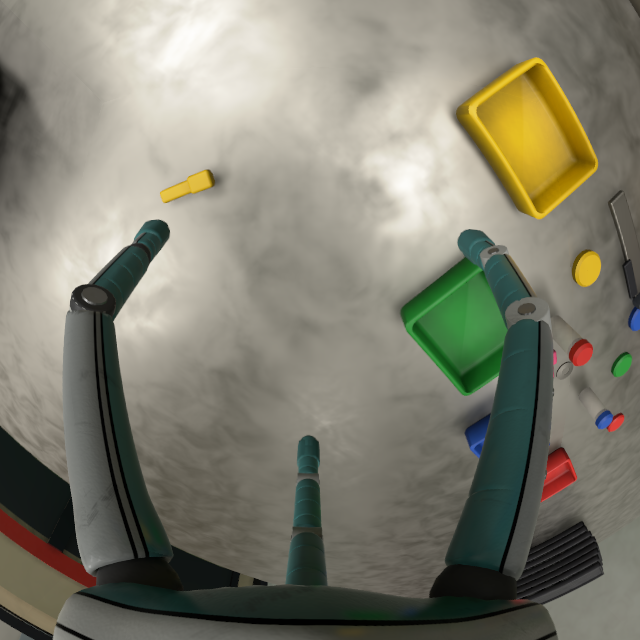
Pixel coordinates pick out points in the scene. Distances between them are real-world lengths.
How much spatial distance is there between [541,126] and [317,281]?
27.2 centimetres

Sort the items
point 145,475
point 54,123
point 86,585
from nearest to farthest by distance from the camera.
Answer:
point 54,123 < point 145,475 < point 86,585

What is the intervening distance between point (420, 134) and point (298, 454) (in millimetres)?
269

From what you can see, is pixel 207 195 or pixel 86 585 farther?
pixel 86 585

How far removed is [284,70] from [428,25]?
0.437 ft

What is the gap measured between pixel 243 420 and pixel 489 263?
0.370 metres

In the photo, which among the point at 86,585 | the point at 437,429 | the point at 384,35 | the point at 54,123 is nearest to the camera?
the point at 384,35

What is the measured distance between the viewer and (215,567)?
1.756m

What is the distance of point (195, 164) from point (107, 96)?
0.130 m

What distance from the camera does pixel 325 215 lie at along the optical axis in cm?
27.4

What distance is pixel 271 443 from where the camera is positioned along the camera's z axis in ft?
1.399

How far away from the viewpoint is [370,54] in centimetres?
20.1

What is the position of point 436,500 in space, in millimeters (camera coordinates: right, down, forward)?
(216, 335, 506)

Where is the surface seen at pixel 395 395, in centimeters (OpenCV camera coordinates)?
(9.1, 9.1, 37.4)

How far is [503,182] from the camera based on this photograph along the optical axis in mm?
239

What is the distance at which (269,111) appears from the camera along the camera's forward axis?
0.753ft

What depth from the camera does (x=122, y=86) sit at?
0.685 feet

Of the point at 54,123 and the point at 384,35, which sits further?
the point at 54,123

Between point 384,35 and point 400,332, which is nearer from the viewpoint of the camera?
point 384,35

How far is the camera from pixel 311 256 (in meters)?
0.294

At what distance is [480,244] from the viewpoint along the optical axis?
134mm

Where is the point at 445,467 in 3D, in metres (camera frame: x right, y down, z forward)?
(0.201, 0.236, 0.451)

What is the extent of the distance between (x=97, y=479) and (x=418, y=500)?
0.593 meters
